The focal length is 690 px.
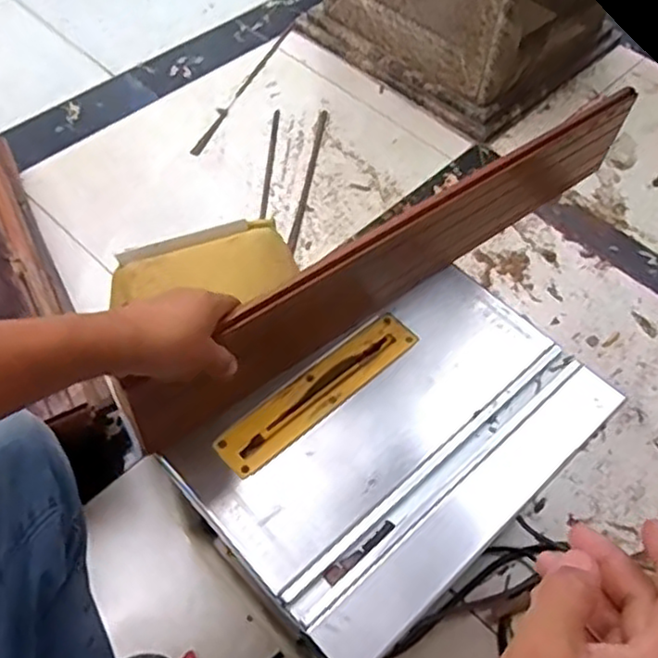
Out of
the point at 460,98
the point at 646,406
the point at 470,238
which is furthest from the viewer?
the point at 460,98

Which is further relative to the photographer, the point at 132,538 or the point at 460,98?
the point at 460,98

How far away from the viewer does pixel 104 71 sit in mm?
1382

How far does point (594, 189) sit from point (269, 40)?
713 millimetres

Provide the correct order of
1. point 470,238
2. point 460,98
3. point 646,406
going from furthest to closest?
point 460,98, point 646,406, point 470,238

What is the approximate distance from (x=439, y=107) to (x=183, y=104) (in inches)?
19.14

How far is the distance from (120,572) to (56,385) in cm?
49.3

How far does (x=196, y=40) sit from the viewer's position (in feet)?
4.692

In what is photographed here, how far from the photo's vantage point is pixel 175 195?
118.9 centimetres

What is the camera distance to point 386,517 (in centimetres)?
62.5

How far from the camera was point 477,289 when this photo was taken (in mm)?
777

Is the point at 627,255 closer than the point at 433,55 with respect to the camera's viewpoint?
Yes

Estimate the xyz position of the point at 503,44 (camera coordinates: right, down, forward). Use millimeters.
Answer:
(301, -491, 1190)

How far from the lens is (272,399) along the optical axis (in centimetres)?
68.4

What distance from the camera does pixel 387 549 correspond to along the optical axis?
60.9cm

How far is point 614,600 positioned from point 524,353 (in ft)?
1.357

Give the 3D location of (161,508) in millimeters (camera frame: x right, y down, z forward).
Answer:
(-215, 230, 887)

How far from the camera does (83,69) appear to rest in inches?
54.14

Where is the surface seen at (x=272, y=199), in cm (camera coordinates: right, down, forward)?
(-9.7, -22.4, 119.9)

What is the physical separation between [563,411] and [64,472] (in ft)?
1.535

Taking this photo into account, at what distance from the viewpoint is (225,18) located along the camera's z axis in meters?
1.477

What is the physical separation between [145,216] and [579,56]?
0.919m

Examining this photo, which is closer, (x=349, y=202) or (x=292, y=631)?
(x=292, y=631)
